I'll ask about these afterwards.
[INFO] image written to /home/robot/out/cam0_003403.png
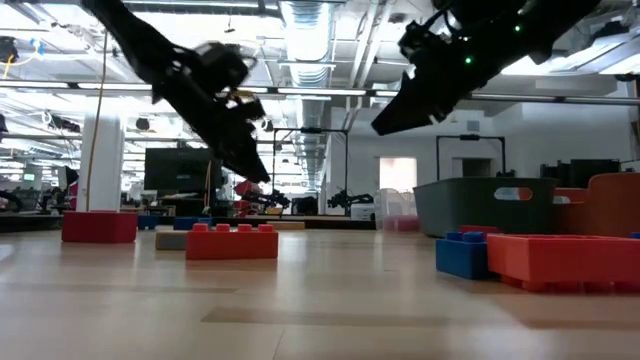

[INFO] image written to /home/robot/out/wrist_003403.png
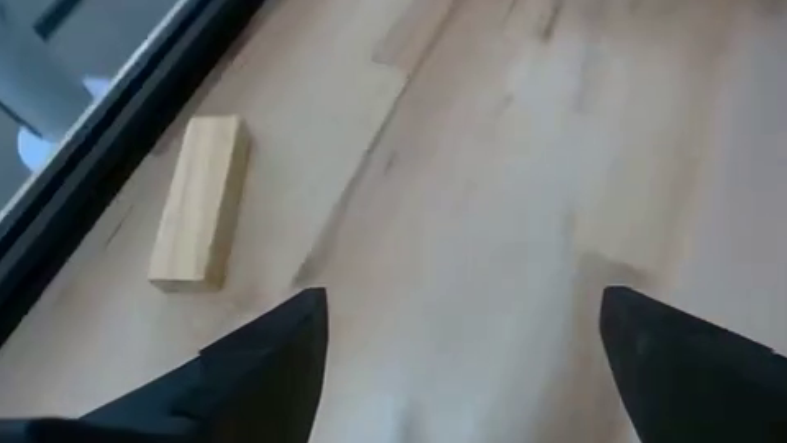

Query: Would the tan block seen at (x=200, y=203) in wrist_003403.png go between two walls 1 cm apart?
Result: no
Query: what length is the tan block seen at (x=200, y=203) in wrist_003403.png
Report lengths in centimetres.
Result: 7.9 cm
